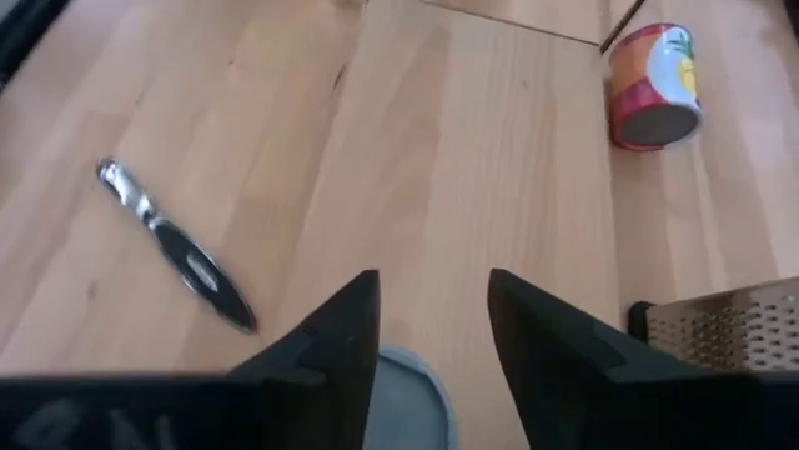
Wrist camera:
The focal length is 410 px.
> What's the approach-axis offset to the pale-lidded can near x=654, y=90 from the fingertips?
23 centimeters
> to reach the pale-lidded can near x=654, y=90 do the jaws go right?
yes
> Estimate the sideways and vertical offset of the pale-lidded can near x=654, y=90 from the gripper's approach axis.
right 19 centimeters, up 4 centimeters
